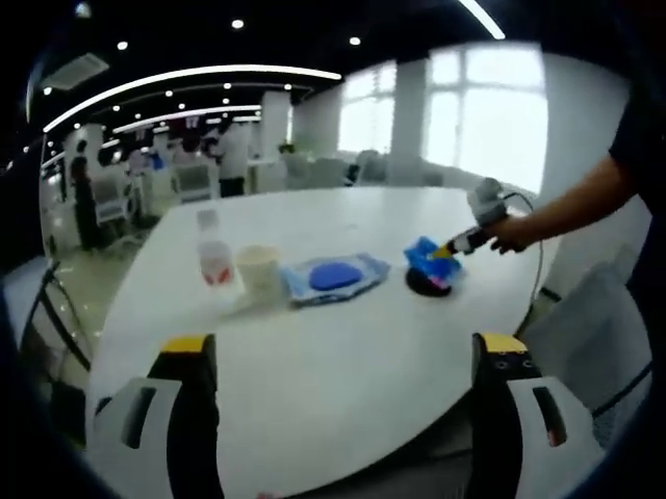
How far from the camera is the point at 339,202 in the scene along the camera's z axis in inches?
40.45

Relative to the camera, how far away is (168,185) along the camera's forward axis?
11.212ft

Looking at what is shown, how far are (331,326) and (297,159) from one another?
2769 millimetres

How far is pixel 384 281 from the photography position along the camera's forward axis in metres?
0.46

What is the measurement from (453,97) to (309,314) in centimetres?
310.5

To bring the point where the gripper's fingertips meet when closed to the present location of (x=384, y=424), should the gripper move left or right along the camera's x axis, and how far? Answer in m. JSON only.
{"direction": "right", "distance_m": 0.050}

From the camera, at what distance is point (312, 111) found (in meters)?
5.32

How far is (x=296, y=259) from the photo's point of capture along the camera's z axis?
20.26 inches

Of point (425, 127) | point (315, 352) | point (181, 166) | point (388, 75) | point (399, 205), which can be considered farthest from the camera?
point (388, 75)

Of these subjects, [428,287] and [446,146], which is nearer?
[428,287]

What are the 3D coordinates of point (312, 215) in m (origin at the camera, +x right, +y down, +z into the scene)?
(-0.111, -0.103, 0.817)

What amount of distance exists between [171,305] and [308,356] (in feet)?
0.92

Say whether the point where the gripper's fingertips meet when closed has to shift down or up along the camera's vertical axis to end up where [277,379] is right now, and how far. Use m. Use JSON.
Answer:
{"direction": "down", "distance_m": 0.121}

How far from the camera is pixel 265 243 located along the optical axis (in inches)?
22.78

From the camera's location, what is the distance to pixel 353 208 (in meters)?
0.94

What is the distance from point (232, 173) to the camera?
246.1 cm

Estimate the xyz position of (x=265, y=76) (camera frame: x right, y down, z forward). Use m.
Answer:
(-1.910, -4.170, 4.108)

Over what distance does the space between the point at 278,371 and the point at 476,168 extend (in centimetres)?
279.8

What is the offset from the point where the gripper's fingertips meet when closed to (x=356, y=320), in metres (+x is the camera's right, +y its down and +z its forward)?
(0.025, 0.076, 0.221)

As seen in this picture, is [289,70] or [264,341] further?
[289,70]

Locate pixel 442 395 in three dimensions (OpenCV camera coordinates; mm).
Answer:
(128, 194, 211)

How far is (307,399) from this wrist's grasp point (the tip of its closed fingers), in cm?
16.3

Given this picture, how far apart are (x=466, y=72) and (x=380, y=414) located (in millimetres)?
3265

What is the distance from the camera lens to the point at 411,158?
70.84 inches

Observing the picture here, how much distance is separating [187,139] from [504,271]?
10.064 ft

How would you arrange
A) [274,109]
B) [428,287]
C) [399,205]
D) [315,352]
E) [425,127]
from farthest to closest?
[274,109], [425,127], [399,205], [428,287], [315,352]
